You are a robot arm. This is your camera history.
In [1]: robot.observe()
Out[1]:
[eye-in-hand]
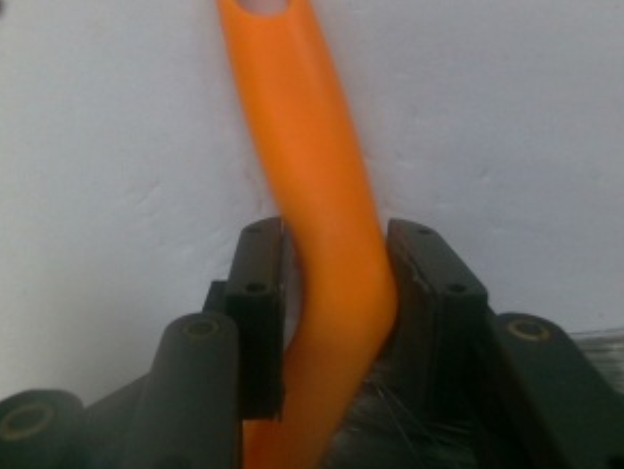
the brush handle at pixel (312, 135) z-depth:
8.9 centimeters
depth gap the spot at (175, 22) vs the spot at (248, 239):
4.1 centimeters
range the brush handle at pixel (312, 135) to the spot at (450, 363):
4.7 centimeters
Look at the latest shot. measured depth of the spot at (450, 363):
7.5 centimeters
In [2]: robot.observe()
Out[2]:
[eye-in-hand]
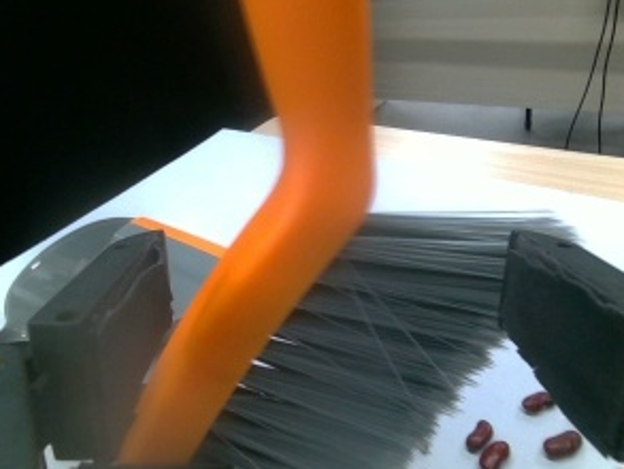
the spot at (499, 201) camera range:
36.0 centimeters
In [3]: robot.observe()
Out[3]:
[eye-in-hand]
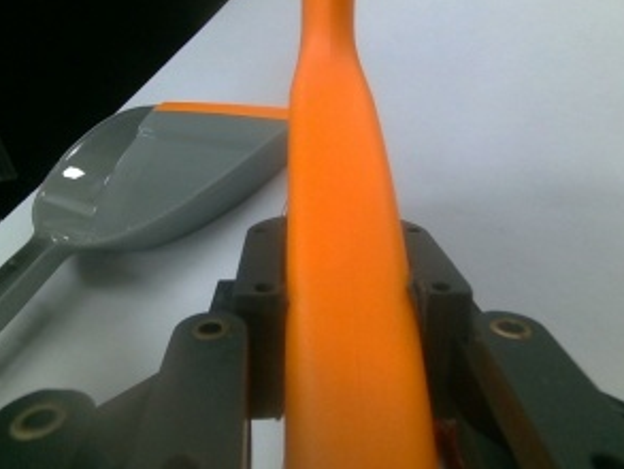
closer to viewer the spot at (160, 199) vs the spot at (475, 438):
the spot at (475, 438)
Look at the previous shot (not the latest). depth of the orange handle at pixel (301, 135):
8.4 centimeters
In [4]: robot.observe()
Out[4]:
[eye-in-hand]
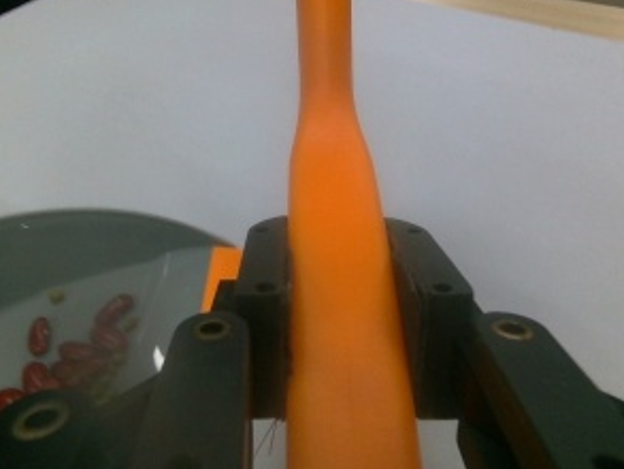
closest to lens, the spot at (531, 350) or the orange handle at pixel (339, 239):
the spot at (531, 350)
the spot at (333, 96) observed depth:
16.3 centimeters
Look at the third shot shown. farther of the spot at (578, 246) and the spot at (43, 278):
the spot at (43, 278)
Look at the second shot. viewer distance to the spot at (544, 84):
130.9 centimeters
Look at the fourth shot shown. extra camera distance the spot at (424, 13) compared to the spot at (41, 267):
15.5 centimeters
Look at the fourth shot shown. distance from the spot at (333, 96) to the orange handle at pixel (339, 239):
7.8 centimeters
